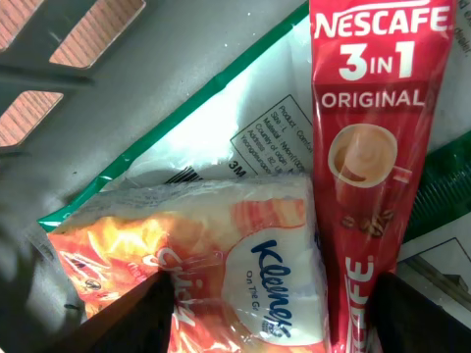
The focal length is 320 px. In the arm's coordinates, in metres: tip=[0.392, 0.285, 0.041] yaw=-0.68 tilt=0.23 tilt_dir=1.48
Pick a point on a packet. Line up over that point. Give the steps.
Packet: at (223, 231)
Going straight down, the gripper lands at: (266, 289)
Offset right in the picture ≈ -0.010 m
Offset up in the picture ≈ 0.023 m
Picture right, in the arm's axes = (cos(yaw), sin(yaw)) = (cos(-0.68), sin(-0.68)) = (0.778, -0.629)
Picture up, in the arm's axes = (-sin(yaw), cos(yaw)) = (0.629, 0.778)
Move = offset right × picture right + offset up × picture up = -0.010 × (0.778, -0.629) + 0.023 × (0.629, 0.778) = (0.007, 0.024) m
Goal = tip + move = (0.392, 0.285) + (0.007, 0.024) = (0.399, 0.309) m
Length of the move = √(0.007² + 0.024²) = 0.025 m
Lined up before the move (within 0.02 m)? 0.025 ≥ 0.02, so no
